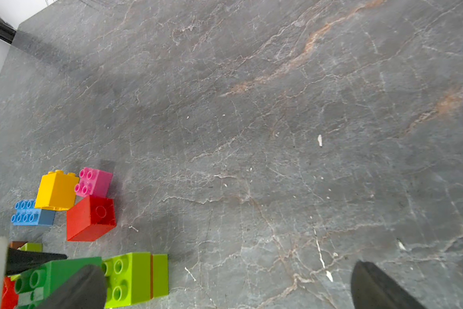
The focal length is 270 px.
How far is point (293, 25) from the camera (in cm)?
26.2
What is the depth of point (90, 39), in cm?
47.5
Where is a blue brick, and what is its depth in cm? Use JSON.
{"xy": [33, 214], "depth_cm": 34.3}
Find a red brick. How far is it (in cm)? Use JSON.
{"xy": [89, 223], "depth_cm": 27.0}
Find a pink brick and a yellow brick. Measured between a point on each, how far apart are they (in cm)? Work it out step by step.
Pink brick: pixel (94, 182), depth ≈ 30.8 cm
Yellow brick: pixel (56, 191), depth ≈ 32.9 cm
Difference across the image ≈ 5.9 cm
Depth difference = 32.9 - 30.8 = 2.1 cm
Distance = √(difference across the image² + depth difference²) = √(5.9² + 2.1²) = 6.3 cm
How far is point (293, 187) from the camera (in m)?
0.211
